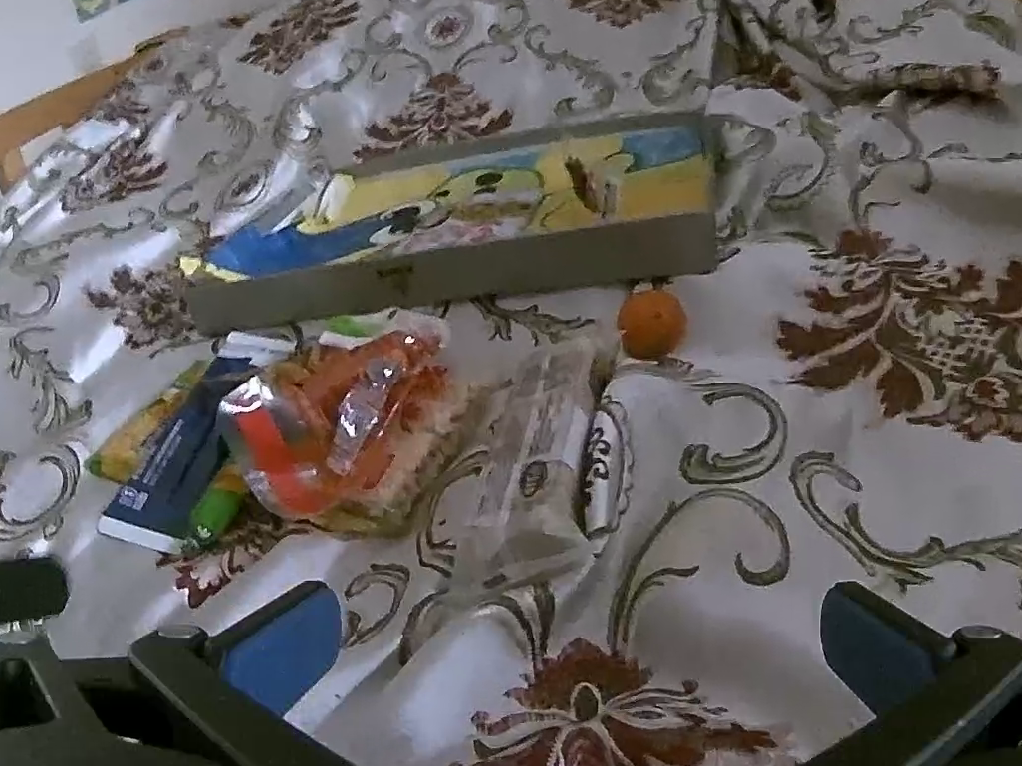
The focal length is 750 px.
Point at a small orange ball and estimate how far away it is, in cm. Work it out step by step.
Position in the image: (651, 322)
Edges: (618, 324), (686, 324)
Size in pixels = 686 - 618 = 68 px
Real size ≈ 3.3 cm
Distance = focal length * real size / size in pixels = 750 * 3.3 / 68 = 36.4 cm
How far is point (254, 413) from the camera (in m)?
0.278
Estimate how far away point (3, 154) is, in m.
0.680
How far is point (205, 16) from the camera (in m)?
1.104
